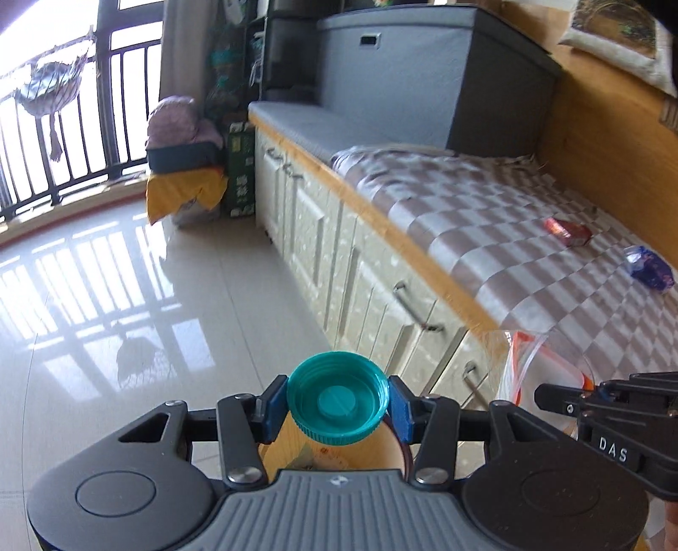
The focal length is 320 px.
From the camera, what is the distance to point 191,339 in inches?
33.58

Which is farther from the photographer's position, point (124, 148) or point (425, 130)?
point (124, 148)

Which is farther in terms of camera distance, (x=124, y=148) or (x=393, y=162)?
(x=124, y=148)

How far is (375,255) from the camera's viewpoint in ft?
1.71

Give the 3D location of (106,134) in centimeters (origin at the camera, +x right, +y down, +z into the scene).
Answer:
(-128.7, -96.9, 118.6)

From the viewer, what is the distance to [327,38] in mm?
761

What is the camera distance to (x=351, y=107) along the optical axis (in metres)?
0.79

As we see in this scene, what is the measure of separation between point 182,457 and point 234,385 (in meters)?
0.75

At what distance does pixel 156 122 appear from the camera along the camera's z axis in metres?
0.90

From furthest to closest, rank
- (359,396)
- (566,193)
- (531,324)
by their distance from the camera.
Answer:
(566,193) → (531,324) → (359,396)

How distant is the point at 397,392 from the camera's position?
0.12 metres

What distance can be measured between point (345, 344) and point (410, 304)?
11.71 inches

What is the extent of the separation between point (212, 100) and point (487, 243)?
1465 mm

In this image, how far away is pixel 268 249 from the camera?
119.2 centimetres

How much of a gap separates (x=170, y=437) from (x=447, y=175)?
53.8 cm

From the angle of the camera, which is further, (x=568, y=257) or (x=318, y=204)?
(x=318, y=204)

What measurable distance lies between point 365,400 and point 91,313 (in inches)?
44.53

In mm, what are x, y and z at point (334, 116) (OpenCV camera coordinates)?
(-12, -567, 805)

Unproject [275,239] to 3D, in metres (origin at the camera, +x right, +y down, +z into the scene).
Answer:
(-0.222, -0.246, 1.077)

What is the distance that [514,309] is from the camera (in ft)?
0.87

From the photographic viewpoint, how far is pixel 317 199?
67.9 centimetres

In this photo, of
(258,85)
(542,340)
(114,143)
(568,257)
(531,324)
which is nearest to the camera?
(542,340)

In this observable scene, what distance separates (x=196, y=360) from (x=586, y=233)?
0.94m
